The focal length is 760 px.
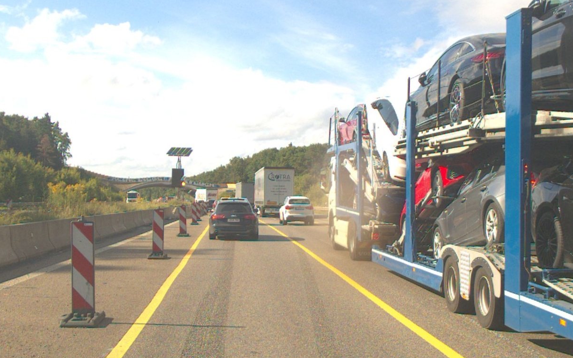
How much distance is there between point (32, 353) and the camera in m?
7.26

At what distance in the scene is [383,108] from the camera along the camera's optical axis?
722 inches

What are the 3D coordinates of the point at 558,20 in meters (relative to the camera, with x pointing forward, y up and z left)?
(7.63, 1.49, -2.67)

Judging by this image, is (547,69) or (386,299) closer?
(547,69)

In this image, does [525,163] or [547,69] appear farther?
[547,69]

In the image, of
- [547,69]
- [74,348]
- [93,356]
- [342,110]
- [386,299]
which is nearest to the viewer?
[93,356]

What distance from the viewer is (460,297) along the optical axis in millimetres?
10616

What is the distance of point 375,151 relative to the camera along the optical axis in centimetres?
1715

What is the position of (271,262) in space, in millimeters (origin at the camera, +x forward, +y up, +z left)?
(18407, -1931, 366)

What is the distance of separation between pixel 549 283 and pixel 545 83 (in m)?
2.17

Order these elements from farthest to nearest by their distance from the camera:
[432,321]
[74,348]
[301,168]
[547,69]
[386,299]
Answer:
[301,168], [386,299], [432,321], [547,69], [74,348]

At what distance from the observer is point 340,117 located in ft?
71.4

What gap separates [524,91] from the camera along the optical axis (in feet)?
27.2

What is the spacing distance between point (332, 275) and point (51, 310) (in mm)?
6884

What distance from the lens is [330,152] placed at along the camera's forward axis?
23828mm

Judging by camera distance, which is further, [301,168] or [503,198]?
[301,168]

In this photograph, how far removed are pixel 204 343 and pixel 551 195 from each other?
12.8 ft

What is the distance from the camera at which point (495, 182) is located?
10.3 metres

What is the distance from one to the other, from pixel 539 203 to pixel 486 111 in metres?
3.28

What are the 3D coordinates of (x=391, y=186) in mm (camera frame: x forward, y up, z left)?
(16875, -148, -2300)

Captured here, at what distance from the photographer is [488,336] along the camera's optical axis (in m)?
8.77

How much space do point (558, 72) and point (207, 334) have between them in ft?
15.2

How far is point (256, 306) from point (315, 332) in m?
2.19
